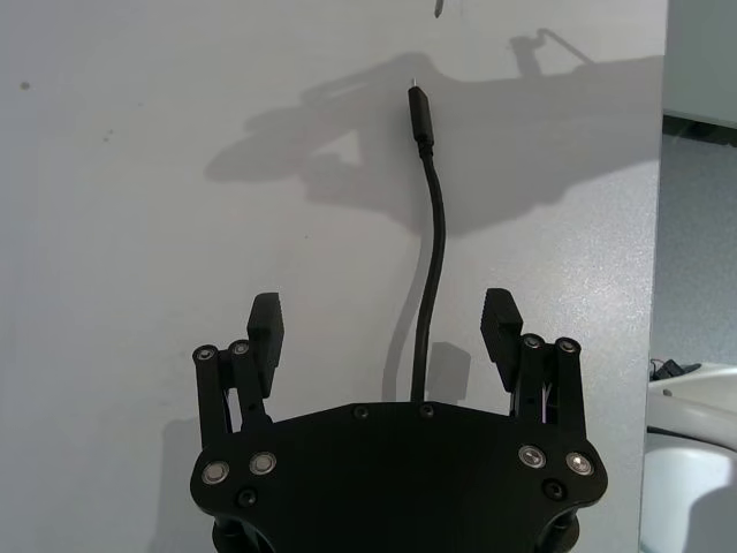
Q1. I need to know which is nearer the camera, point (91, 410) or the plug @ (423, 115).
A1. Point (91, 410)

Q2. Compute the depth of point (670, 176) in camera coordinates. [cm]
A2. 99.2cm

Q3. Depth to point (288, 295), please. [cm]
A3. 20.6cm

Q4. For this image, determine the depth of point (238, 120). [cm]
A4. 24.2cm

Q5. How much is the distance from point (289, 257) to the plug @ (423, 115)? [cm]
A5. 9.7cm

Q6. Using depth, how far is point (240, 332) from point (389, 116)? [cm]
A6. 13.3cm

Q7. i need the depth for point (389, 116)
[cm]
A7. 23.7cm

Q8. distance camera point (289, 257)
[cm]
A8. 21.3cm

